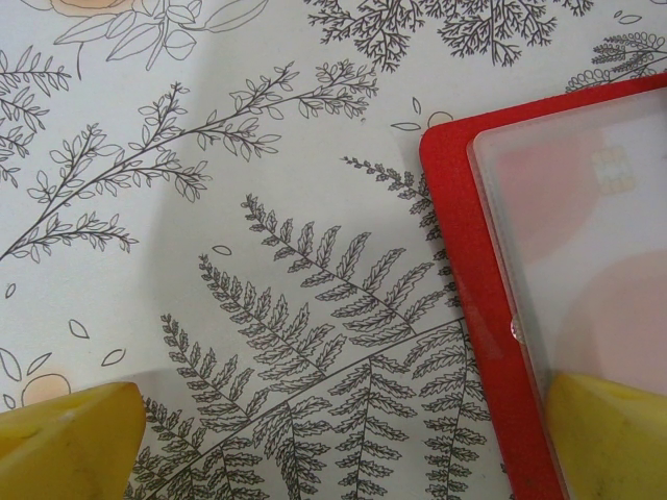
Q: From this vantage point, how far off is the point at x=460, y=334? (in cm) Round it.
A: The point at x=460, y=334 lies at roughly 10 cm from the camera.
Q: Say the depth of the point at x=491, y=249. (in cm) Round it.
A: The range from the camera to the point at x=491, y=249 is 10 cm.
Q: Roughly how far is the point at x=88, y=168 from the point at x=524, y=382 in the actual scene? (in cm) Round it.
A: The distance of the point at x=88, y=168 from the point at x=524, y=382 is about 13 cm.
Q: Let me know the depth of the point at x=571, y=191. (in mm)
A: In this image, the depth of the point at x=571, y=191 is roughly 98 mm.
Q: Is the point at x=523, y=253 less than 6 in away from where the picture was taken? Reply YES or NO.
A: YES.
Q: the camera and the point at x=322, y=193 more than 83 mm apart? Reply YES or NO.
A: YES.
